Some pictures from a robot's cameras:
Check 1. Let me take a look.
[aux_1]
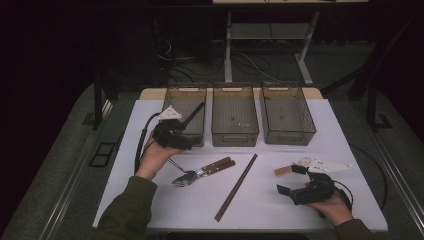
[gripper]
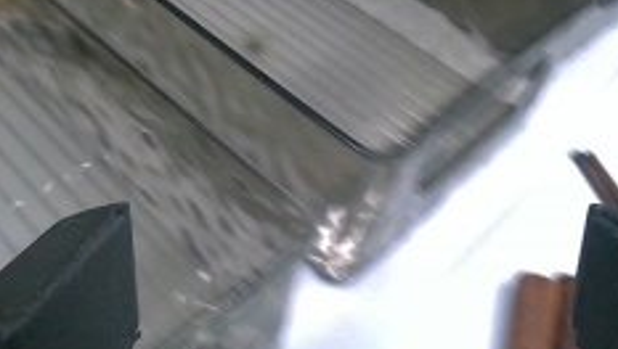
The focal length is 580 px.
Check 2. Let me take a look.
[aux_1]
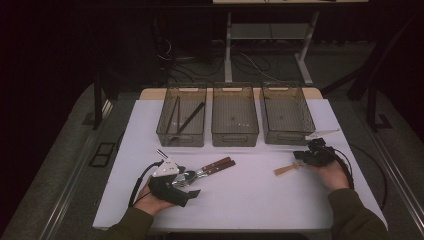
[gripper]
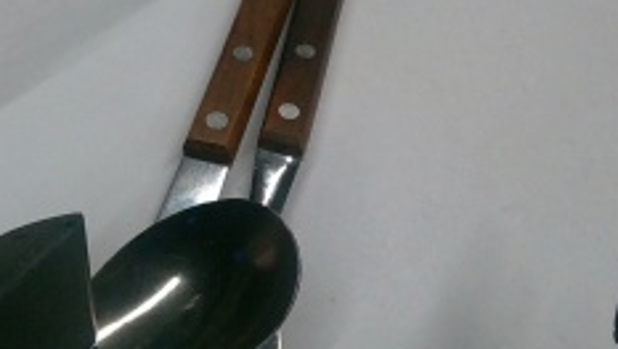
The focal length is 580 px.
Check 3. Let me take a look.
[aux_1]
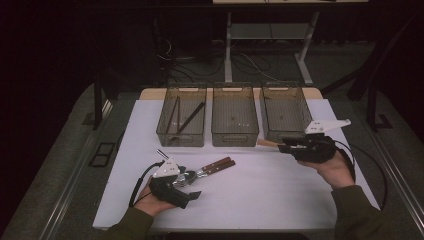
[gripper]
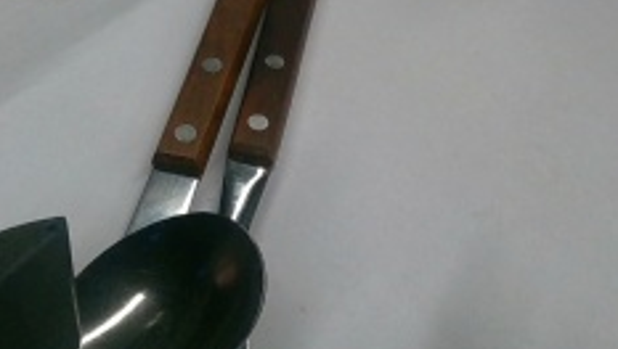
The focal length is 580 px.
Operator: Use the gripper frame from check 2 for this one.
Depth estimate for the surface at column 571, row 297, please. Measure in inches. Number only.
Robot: 5.8
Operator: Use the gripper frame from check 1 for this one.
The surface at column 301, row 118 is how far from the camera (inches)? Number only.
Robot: 7.0
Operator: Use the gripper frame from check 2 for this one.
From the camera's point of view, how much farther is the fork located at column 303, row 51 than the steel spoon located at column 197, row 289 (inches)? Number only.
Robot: 2.3
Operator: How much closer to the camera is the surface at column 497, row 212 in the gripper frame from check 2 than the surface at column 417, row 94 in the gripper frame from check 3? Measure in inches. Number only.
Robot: 1.3
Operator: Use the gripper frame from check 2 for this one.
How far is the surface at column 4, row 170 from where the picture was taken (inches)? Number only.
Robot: 5.8
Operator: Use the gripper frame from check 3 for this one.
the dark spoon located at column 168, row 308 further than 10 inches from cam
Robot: nope
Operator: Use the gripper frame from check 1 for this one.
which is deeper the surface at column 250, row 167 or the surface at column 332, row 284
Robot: surface at column 332, row 284
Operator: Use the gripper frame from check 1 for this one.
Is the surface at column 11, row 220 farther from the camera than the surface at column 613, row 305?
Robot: yep
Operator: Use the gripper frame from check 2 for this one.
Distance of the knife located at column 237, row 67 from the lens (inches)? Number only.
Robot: 6.6
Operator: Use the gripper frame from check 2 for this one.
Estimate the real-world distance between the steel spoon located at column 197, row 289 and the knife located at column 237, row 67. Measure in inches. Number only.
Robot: 2.9
